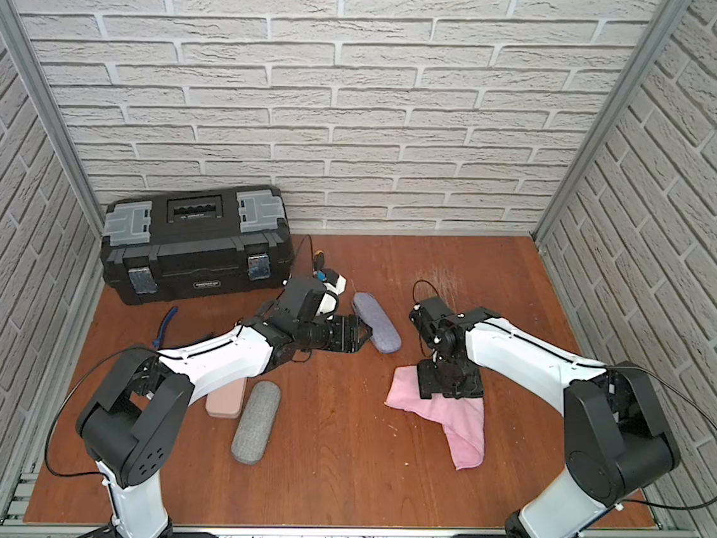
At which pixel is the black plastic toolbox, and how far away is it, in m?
(173, 249), 0.972 m
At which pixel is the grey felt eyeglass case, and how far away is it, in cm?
(257, 419), 87.2 cm
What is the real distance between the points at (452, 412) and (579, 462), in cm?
37.5
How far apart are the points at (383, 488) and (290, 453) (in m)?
0.181
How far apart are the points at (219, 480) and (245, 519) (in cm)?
8.1
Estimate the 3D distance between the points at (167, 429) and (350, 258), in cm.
78.0
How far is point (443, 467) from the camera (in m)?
0.857
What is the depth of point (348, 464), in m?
0.857
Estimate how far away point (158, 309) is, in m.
1.063
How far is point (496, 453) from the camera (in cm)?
87.1
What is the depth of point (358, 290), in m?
1.111
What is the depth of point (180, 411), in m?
0.486
